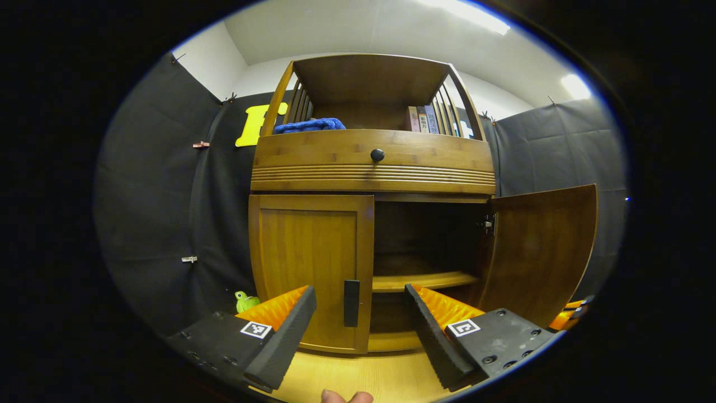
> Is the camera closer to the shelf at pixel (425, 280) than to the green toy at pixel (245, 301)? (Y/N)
Y.
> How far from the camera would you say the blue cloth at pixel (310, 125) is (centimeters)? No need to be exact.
41 cm.
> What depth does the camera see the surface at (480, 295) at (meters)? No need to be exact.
0.30 m.
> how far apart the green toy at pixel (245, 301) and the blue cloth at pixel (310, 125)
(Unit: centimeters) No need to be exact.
69 cm.
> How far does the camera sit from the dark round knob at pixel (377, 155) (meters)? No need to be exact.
0.33 m.
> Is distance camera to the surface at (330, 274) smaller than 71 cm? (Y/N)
Y.
